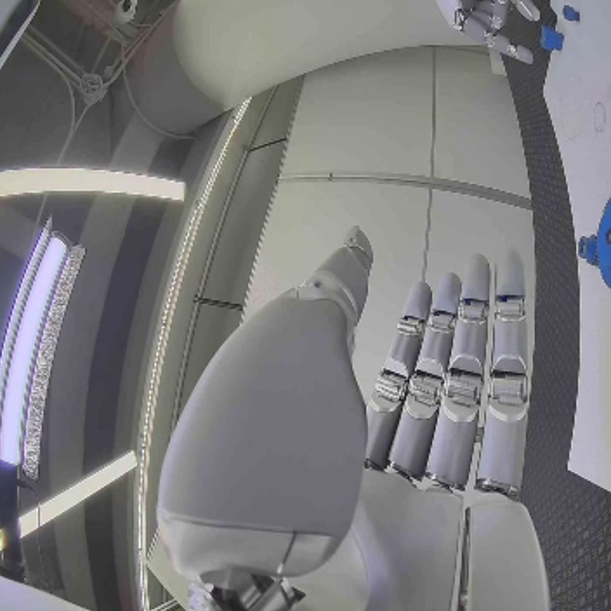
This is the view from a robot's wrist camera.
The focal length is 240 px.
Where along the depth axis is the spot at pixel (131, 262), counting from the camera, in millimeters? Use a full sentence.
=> The spot at pixel (131, 262) is at a depth of 1567 mm.
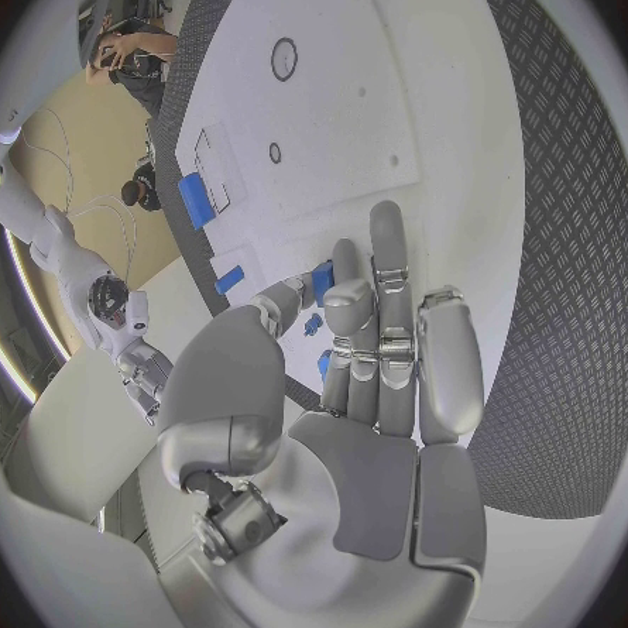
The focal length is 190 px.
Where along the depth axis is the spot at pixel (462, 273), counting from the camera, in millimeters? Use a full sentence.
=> The spot at pixel (462, 273) is at a depth of 81 mm.
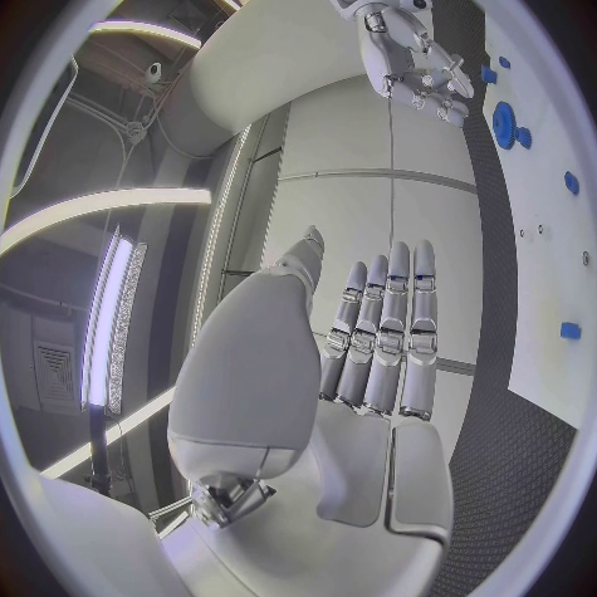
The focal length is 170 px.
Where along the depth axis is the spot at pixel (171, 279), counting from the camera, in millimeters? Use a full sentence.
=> The spot at pixel (171, 279) is at a depth of 1546 mm.
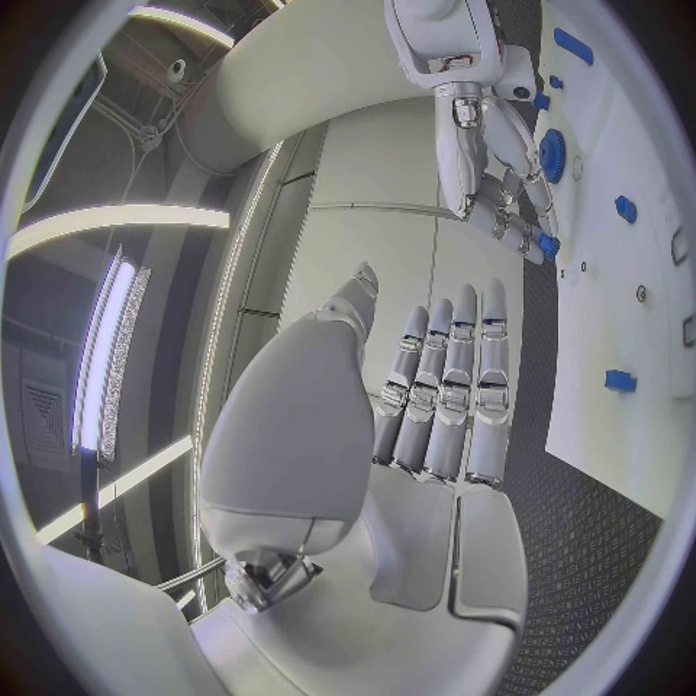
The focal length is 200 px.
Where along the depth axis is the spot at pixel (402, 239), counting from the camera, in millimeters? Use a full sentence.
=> The spot at pixel (402, 239) is at a depth of 989 mm.
